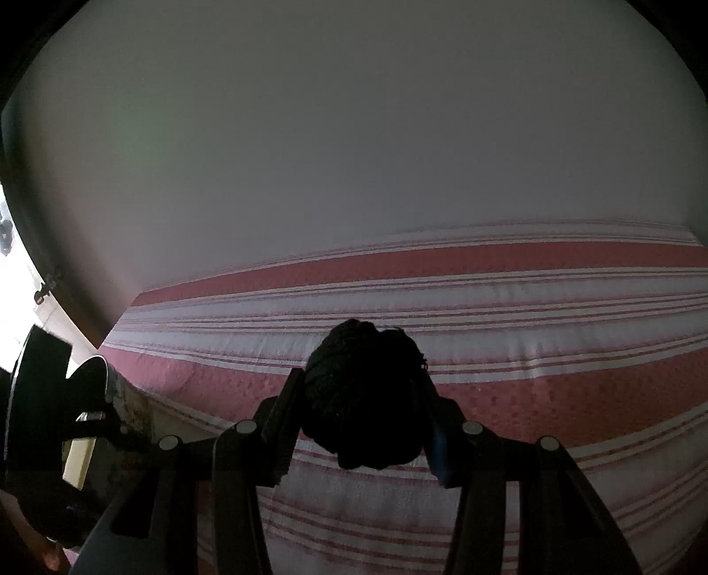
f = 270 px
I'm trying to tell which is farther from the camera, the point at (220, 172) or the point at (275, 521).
the point at (220, 172)
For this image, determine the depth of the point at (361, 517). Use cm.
roughly 12.1 cm
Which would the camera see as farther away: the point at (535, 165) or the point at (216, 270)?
the point at (216, 270)
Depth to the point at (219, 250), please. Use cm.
roughly 41.1 cm
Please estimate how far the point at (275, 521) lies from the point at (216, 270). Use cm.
roughly 42.6 cm
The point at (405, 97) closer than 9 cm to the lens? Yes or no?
no
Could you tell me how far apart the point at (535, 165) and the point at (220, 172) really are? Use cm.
roughly 39.5 cm
